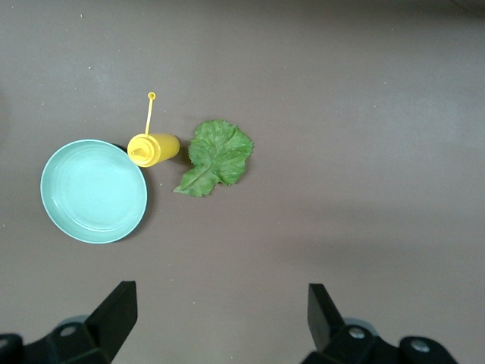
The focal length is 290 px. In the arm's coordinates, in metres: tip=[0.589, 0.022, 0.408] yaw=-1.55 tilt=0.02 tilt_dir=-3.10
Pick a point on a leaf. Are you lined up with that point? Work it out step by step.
Leaf: at (217, 157)
Spot straight below the gripper: (236, 186)
Gap right in the picture ≈ -0.033 m
Gap up in the picture ≈ 0.057 m
Picture right, in the arm's axes = (cos(yaw), sin(yaw)) = (cos(-1.55), sin(-1.55)) = (0.021, -1.000)
Picture up, in the arm's axes = (-sin(yaw), cos(yaw)) = (1.000, 0.021)
Move = gap right * picture right + gap up * picture up = -0.033 * (0.021, -1.000) + 0.057 * (1.000, 0.021) = (0.056, 0.034) m
Target = tip + move = (0.589, 0.022) + (0.056, 0.034) = (0.645, 0.056) m
Distance to move = sqrt(0.056^2 + 0.034^2) = 0.066 m
Lined up (within 0.02 m)? 0.066 >= 0.02, so no
